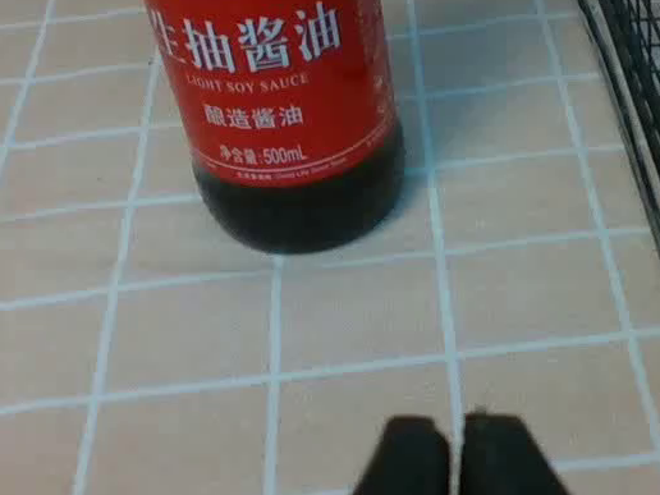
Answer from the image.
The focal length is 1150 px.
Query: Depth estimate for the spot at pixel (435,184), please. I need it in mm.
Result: 359mm
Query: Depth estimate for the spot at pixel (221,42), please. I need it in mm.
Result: 294mm
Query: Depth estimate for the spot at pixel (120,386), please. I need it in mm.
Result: 315mm
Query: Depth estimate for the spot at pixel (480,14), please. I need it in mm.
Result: 429mm
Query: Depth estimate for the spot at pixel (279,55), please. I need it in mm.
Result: 296mm
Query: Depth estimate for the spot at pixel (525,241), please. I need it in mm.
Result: 334mm
